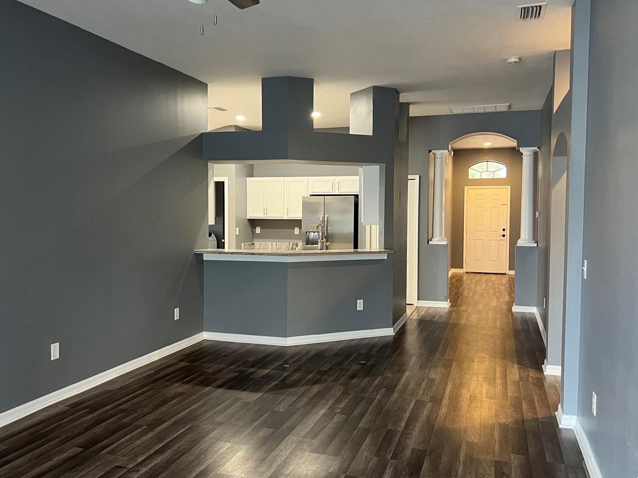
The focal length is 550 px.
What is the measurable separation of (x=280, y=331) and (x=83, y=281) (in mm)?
2186

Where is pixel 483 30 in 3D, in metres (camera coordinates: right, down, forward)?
(1.23, -1.57, 4.13)

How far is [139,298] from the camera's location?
15.8ft

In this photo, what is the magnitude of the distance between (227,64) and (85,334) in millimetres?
2724

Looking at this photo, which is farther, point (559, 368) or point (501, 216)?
point (501, 216)

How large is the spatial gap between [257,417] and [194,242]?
8.33ft

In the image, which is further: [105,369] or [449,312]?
[449,312]

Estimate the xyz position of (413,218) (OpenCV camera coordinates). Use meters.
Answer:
(1.38, -0.30, 8.11)

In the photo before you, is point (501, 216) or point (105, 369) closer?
point (105, 369)

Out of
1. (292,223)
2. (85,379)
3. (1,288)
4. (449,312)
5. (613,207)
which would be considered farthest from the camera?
(292,223)

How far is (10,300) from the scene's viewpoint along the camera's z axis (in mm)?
3535

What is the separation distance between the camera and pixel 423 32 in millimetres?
4184

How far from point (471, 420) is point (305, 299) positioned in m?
2.42

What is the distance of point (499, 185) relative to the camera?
1217 centimetres

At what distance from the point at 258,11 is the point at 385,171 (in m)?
2.81

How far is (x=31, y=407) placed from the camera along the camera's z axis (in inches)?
146

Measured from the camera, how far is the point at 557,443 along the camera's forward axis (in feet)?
11.0

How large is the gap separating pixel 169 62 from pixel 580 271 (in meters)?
3.87

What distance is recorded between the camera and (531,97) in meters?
6.51

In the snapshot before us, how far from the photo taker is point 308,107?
18.9ft

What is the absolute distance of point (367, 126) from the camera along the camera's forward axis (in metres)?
6.14

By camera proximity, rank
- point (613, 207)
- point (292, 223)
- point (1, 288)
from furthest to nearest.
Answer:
point (292, 223) > point (1, 288) > point (613, 207)

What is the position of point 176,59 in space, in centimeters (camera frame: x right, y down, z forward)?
(-130, -163, 492)
